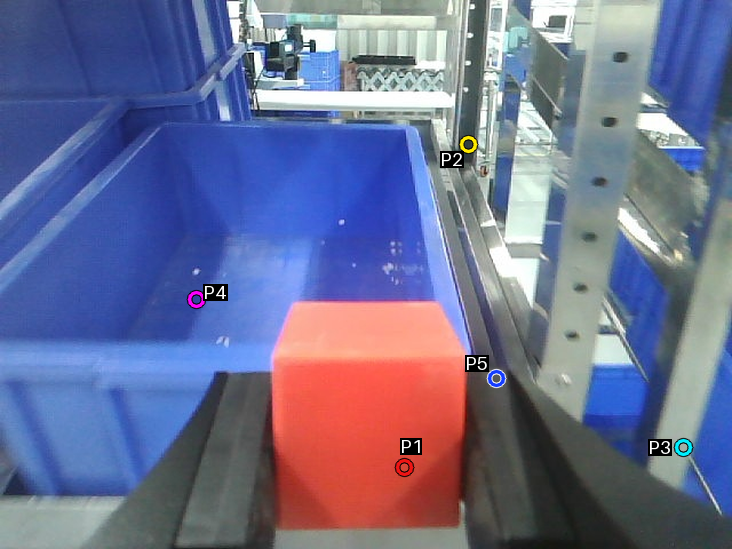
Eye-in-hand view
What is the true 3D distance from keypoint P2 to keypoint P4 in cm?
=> roughly 59.9 centimetres
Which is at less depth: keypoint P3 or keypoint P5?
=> keypoint P5
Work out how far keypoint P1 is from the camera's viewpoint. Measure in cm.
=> roughly 10.1 centimetres
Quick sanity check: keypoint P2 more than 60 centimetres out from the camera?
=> yes
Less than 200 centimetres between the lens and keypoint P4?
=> yes
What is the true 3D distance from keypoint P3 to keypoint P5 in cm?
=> roughly 56.8 centimetres
